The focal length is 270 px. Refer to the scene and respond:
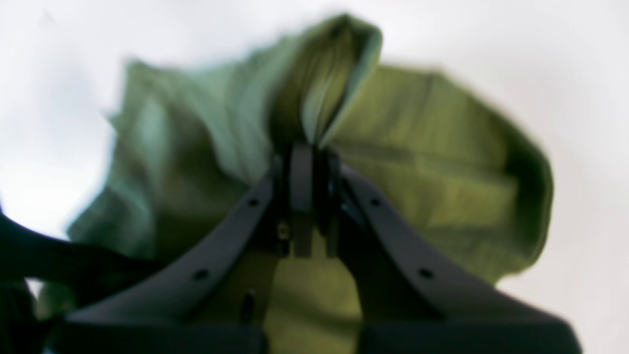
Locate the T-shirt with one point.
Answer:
(443, 162)

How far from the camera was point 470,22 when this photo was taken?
181 mm

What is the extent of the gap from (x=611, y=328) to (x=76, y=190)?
1.216 feet

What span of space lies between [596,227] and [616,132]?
0.209 ft

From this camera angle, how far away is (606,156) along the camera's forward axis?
17.2 centimetres

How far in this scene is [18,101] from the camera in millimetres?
198

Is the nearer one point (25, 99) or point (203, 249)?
point (203, 249)

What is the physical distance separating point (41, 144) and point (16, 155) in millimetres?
21

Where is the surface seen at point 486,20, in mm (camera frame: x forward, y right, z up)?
(180, 115, 106)

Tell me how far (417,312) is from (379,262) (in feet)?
0.05

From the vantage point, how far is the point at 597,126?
0.17m

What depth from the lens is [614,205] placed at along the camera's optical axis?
170 mm

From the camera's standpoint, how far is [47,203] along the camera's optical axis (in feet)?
0.63

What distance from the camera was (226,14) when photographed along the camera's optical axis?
0.19 meters

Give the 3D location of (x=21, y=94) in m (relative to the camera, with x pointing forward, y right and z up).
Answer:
(0.199, -0.221, 0.063)

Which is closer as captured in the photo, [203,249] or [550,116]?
[203,249]

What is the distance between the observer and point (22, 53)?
0.656 feet
